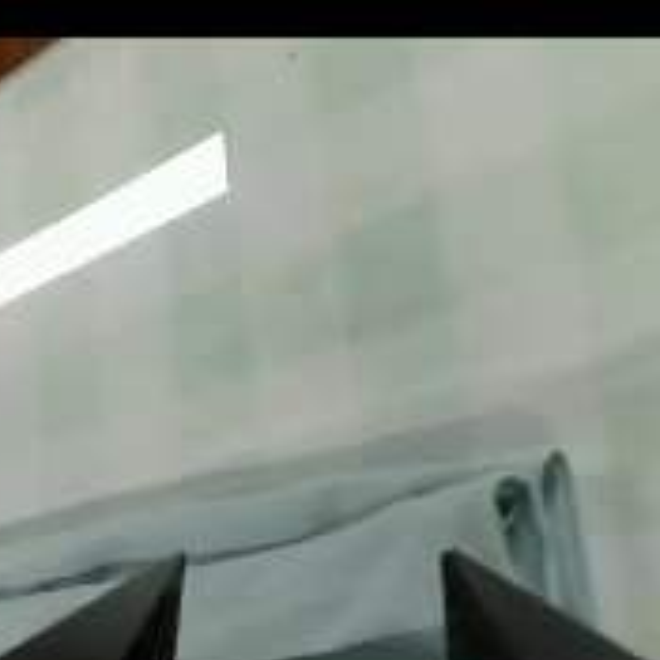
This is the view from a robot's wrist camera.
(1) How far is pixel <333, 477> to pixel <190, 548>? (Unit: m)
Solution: 0.065 metres
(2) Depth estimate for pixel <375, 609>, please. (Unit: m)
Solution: 0.264 metres
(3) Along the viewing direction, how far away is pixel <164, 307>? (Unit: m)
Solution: 0.337 metres
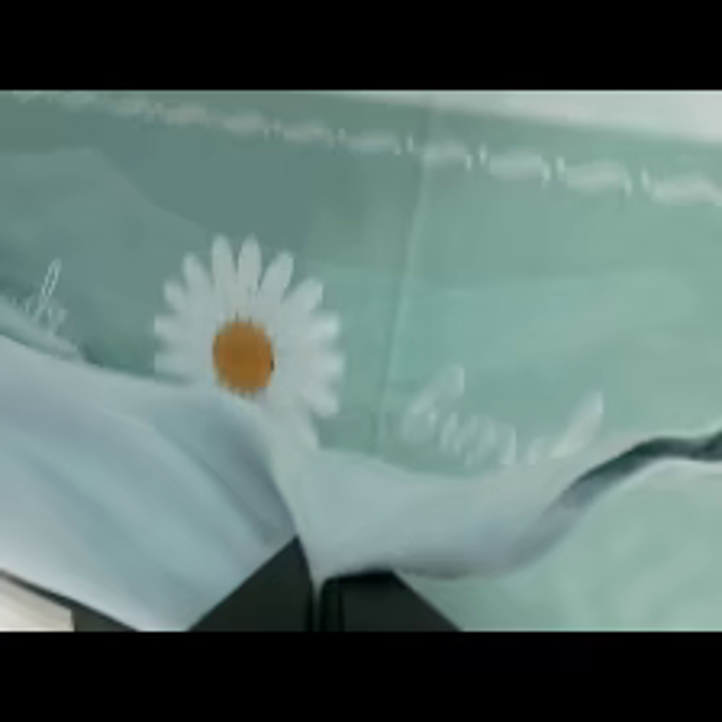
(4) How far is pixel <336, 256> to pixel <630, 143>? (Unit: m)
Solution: 0.142 metres
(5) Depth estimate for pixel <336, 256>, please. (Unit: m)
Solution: 0.377 metres
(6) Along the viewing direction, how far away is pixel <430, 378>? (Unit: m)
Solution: 0.374 metres
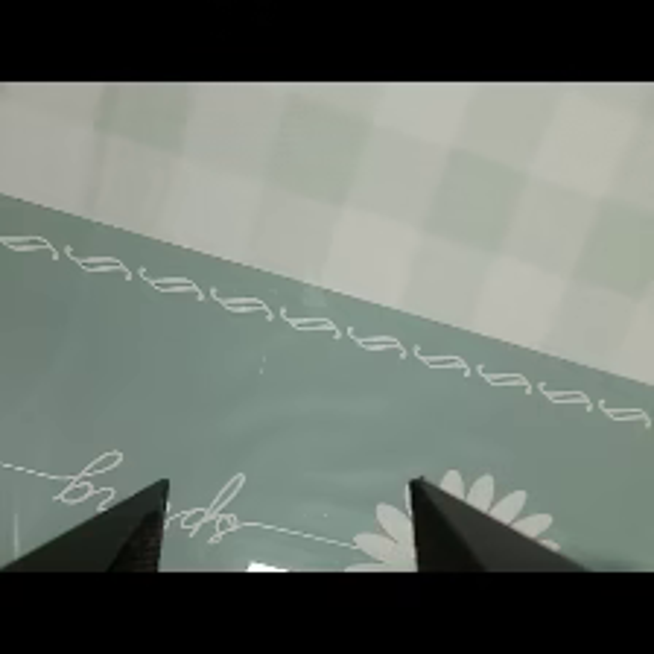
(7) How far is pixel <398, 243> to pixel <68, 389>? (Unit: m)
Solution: 0.182 metres
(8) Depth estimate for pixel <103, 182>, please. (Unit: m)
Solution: 0.311 metres
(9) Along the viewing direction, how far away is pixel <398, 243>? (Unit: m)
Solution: 0.330 metres
